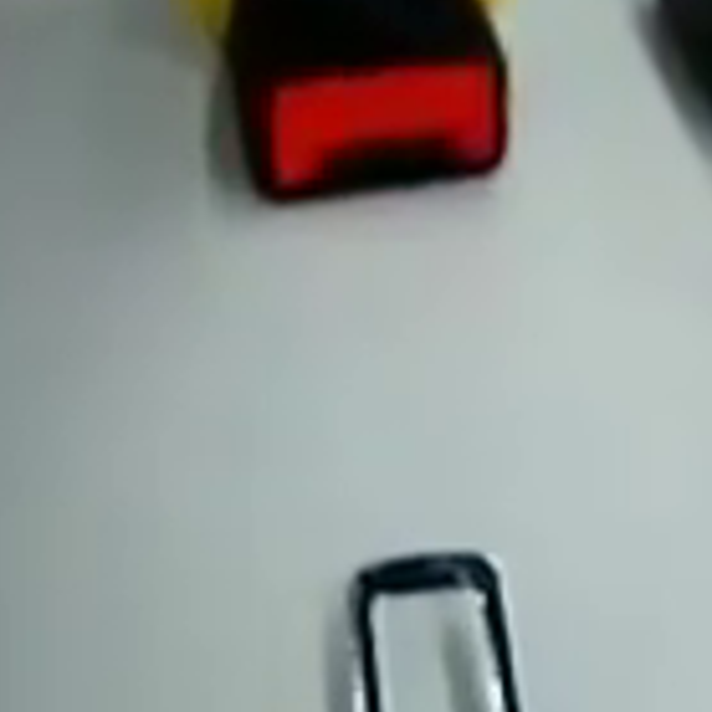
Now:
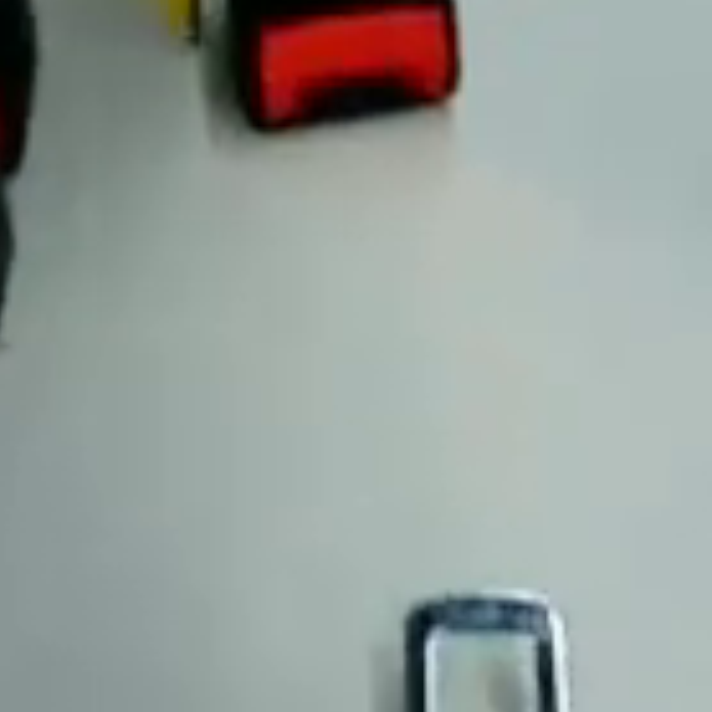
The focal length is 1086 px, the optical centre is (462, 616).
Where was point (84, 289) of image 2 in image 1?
[626, 325]
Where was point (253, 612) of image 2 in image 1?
out of view
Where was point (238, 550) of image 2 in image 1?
out of view
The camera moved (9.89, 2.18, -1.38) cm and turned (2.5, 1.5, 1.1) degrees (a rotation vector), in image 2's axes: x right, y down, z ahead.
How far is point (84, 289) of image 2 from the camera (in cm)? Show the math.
Same point in image 1: (626, 325)
Lens distortion: too large to triangulate
Depth ≈ 20.2 cm
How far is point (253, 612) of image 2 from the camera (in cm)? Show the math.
Same point in image 1: out of view, so can't triangulate
Depth ≈ 16.5 cm
